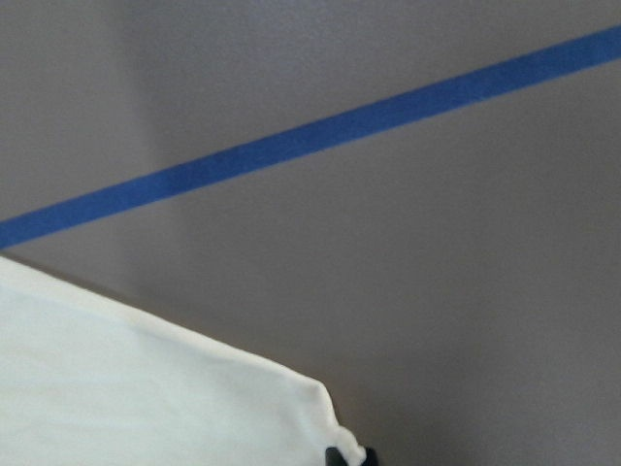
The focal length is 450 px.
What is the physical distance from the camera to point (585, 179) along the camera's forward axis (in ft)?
0.483

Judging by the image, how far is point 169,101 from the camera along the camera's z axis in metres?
0.158

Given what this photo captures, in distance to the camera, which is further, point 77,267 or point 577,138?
point 77,267

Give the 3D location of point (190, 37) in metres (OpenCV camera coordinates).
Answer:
(-0.042, -0.067, 0.155)

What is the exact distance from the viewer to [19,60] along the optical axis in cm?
16.3

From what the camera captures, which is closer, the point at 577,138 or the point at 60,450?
the point at 577,138

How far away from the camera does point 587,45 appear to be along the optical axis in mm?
143

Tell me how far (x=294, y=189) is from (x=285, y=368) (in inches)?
2.58

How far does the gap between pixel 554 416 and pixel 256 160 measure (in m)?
0.138

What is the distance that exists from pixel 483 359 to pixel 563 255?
45 mm

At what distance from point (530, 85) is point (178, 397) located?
16.5cm

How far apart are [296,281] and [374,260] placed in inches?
1.13

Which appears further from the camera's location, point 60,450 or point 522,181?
point 60,450

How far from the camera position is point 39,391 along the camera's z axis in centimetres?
17.4

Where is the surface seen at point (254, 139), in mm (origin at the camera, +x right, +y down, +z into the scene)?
(-20, -32, 157)

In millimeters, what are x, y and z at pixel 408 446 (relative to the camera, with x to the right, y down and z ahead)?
(35, 78, 164)

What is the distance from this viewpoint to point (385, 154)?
0.153 m

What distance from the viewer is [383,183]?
154 mm

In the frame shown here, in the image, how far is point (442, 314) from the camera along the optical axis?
15.7cm

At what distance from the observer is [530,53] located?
0.145 m

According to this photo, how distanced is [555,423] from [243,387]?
112 mm
